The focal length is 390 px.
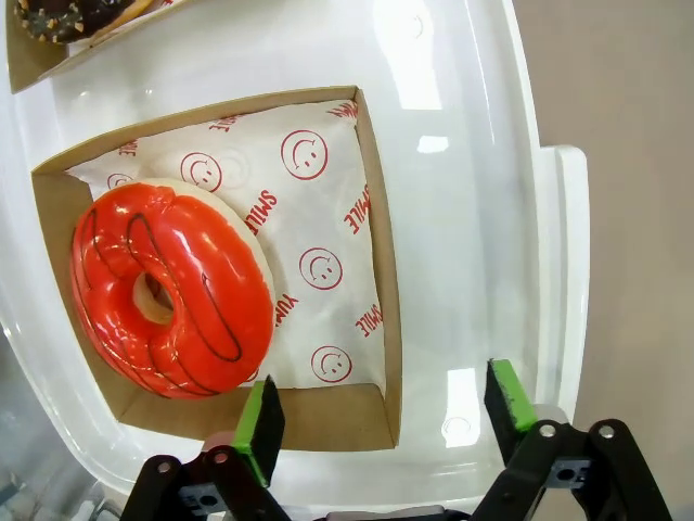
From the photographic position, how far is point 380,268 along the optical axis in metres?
0.140

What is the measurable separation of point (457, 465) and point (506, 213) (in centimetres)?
12.9

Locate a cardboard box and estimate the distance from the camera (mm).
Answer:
(325, 417), 160 mm

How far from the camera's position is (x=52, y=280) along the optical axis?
0.584 ft

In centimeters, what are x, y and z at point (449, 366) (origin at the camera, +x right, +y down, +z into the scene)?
(4.4, 4.3, 16.0)

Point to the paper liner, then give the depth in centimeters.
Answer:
[315,205], 14.2 centimeters

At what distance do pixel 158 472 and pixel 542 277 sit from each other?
136 mm

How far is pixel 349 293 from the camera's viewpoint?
0.500 feet

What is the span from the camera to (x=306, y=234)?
147 mm

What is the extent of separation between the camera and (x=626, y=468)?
0.070 metres

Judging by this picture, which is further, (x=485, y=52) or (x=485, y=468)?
(x=485, y=468)

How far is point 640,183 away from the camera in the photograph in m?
0.130

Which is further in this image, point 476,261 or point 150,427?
point 150,427

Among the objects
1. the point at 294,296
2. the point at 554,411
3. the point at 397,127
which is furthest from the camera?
the point at 294,296

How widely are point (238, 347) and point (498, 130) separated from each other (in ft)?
0.388

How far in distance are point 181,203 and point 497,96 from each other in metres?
0.113

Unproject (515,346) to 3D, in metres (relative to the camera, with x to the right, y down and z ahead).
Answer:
(0.071, 0.034, 0.152)

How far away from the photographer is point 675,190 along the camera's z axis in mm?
128

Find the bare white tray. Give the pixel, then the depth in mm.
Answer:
(454,216), 138 mm

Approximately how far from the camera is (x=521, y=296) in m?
0.142
